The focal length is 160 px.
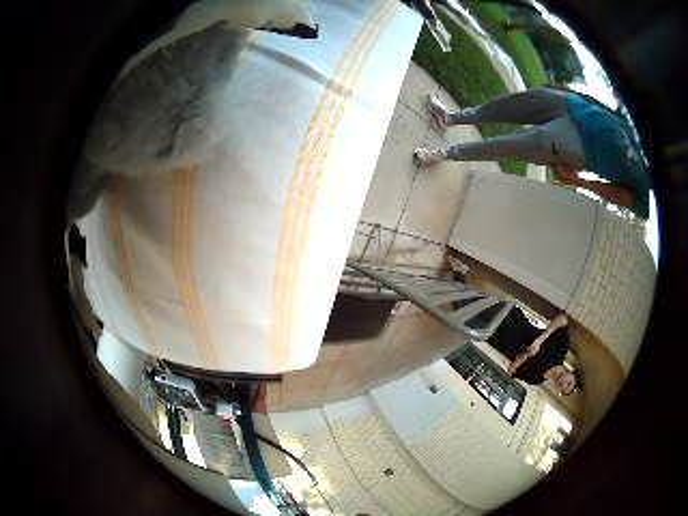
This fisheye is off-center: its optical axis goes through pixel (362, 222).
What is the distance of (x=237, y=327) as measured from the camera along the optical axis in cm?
8.6

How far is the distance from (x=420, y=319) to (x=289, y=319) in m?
1.97

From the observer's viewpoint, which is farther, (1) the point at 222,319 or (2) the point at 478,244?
(2) the point at 478,244

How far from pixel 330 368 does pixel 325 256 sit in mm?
1837

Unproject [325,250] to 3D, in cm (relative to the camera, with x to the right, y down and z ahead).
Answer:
(-2.0, 0.8, 9.8)

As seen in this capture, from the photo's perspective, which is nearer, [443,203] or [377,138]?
[377,138]

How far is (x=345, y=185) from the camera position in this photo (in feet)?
0.29

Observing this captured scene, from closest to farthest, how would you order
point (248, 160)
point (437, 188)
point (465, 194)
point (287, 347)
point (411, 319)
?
point (248, 160) → point (287, 347) → point (437, 188) → point (465, 194) → point (411, 319)

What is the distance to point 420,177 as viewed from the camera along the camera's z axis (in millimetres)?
1035

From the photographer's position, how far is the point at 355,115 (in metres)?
0.08

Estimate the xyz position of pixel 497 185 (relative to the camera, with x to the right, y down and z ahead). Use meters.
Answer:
(1.193, -0.445, 1.056)

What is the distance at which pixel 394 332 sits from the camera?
154.7 cm

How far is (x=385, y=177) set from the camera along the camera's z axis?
3.043 ft

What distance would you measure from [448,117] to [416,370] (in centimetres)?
407.1

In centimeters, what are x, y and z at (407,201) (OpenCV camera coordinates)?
(33.8, -25.2, 105.8)

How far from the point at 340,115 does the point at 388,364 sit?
256.2 cm

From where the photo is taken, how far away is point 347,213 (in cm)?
9.7

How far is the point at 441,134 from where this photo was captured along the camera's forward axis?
0.99 meters

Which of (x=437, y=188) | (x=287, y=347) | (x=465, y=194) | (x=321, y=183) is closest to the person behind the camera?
(x=321, y=183)

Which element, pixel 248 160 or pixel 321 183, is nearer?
pixel 248 160

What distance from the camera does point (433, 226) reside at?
125.9 cm

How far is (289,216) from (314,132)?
0.05 m

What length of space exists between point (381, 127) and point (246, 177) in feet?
0.27
